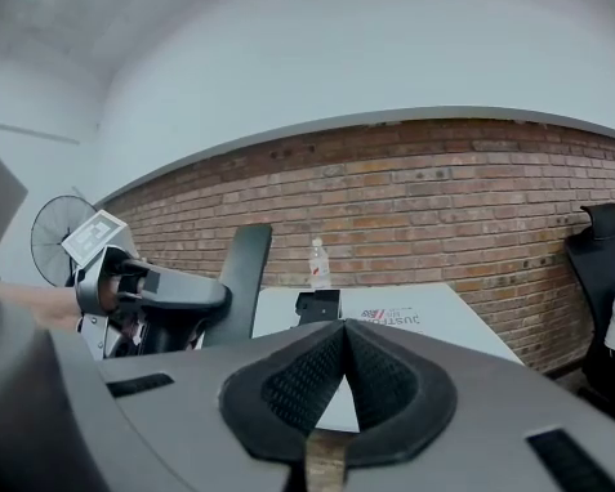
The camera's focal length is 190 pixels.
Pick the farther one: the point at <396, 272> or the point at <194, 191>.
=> the point at <194, 191>
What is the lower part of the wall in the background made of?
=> Reddish-brown brick
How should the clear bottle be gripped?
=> Gently around its body, keeping it upright
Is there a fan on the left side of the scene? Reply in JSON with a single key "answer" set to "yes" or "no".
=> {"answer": "yes"}
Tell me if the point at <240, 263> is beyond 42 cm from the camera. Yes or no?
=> no
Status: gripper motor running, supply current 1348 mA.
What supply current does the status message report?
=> 1348 mA
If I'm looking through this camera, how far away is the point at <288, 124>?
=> 68.7 cm
